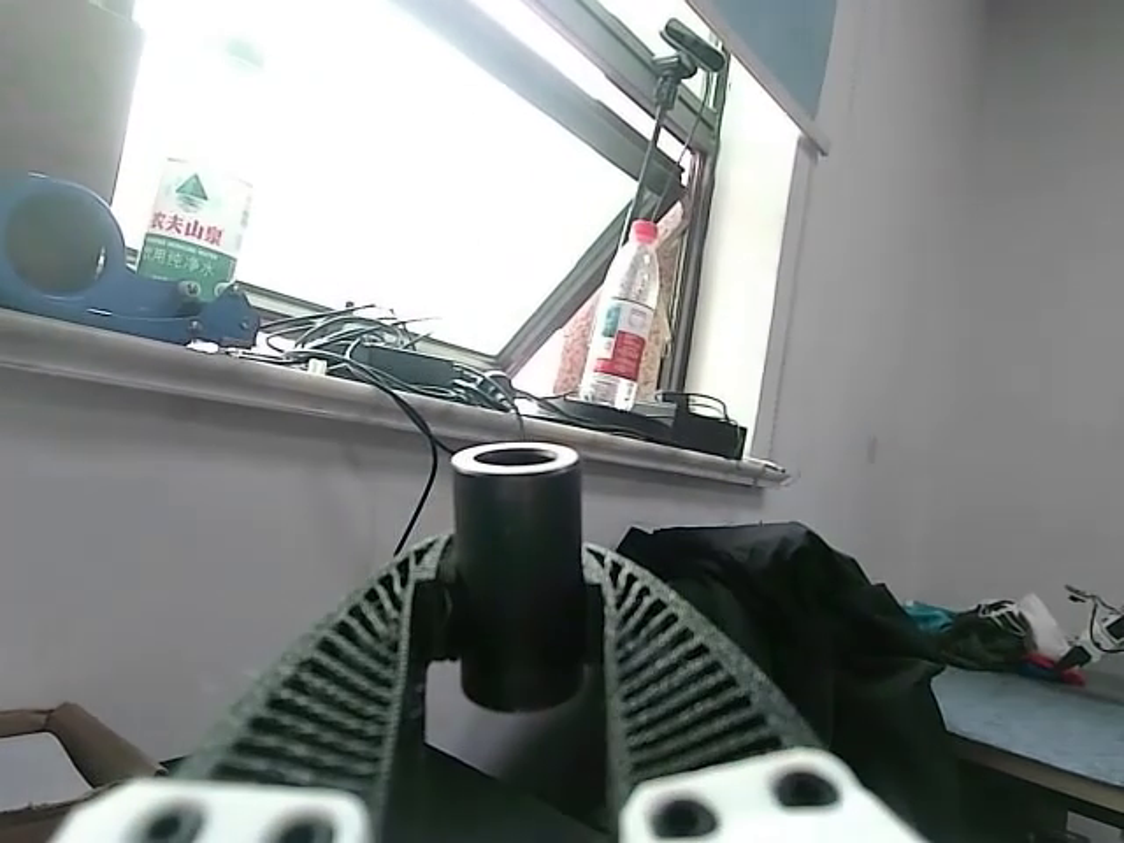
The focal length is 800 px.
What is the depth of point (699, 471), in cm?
104.4
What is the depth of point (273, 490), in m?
0.592
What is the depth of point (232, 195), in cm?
57.1
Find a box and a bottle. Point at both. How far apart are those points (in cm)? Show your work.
Box: at (64, 754), depth ~ 44.5 cm
Bottle: at (629, 290), depth ~ 97.6 cm
Difference across the image ~ 49.8 cm
Depth difference = 97.6 - 44.5 = 53.1 cm
Straight-line distance = sqrt(difference across the image**2 + depth difference**2) = sqrt(49.8**2 + 53.1**2) = 72.8 cm
